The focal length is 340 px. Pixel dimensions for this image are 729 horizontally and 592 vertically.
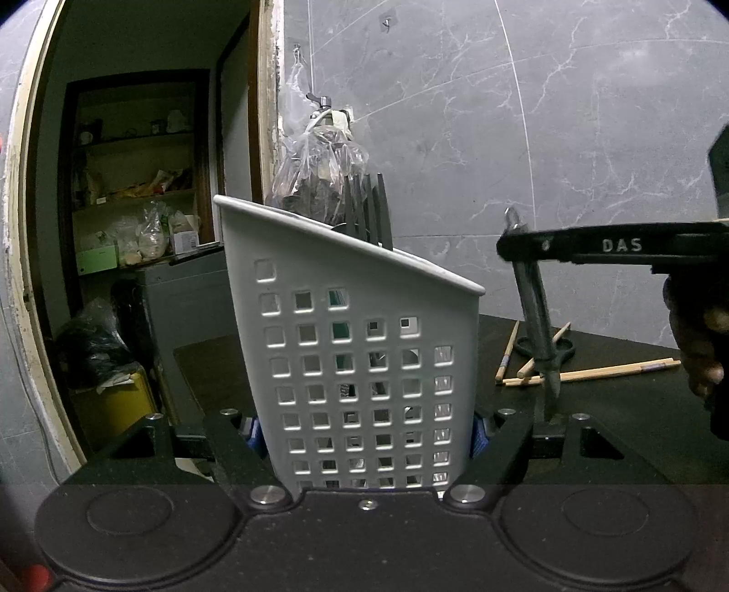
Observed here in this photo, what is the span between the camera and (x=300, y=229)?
0.275 ft

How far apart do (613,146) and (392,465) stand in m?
0.50

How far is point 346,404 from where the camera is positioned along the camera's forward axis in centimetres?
9.8

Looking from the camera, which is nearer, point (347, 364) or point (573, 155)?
point (347, 364)

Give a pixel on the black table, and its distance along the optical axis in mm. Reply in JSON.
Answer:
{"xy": [645, 414], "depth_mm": 223}

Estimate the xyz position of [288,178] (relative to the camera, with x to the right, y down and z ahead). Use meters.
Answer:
(-0.141, -0.255, 0.598)

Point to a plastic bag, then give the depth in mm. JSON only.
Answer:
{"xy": [318, 169], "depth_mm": 607}

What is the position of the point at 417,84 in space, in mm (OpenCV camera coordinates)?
(107, -463, 569)

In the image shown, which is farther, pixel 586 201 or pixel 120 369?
pixel 120 369

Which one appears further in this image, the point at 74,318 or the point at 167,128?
the point at 167,128

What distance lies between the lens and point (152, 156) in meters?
1.56

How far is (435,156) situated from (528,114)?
0.682 feet

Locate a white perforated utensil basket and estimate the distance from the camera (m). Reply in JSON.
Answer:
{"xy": [355, 364], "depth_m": 0.094}

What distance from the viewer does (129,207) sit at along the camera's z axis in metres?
1.54

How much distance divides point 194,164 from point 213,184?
18.2 cm

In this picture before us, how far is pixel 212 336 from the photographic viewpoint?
3.743ft

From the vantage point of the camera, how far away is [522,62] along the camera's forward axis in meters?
0.39

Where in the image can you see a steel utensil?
(538, 319)

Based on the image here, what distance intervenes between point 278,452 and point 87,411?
65.63 inches

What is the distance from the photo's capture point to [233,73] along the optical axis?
1.35 m

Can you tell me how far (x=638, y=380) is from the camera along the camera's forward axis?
0.28 metres
